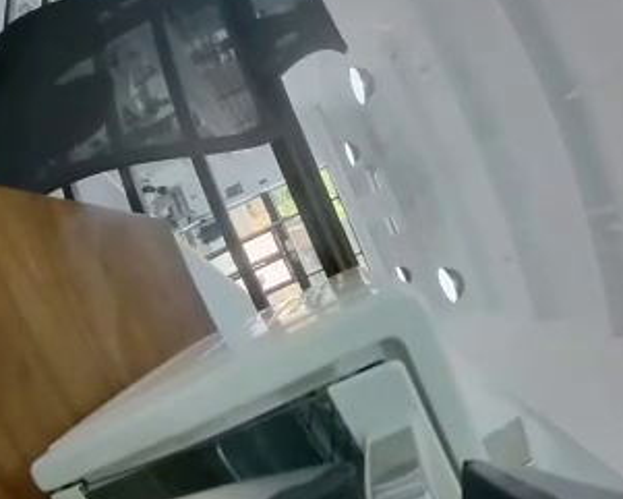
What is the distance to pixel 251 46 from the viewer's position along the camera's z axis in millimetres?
548

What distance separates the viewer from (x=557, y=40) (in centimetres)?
222.0

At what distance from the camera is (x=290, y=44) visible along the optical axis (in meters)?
0.54

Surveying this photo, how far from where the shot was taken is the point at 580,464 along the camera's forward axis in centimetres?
142.9

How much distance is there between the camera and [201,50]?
1.775ft

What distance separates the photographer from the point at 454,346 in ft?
15.71

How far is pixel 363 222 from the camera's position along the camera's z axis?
6.51 meters

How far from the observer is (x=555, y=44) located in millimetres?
2266
